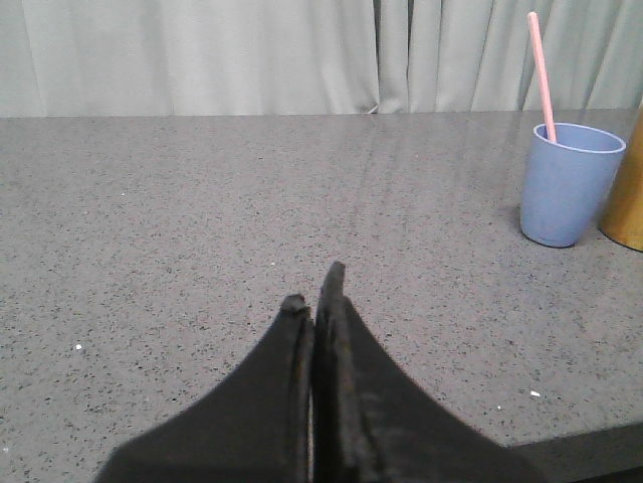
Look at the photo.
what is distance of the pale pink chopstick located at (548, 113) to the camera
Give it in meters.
0.471 meters

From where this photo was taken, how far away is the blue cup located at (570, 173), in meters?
0.439 meters

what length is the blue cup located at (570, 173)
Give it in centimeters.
11.9 centimeters

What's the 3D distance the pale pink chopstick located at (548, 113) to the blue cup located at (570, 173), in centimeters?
6.8 centimeters

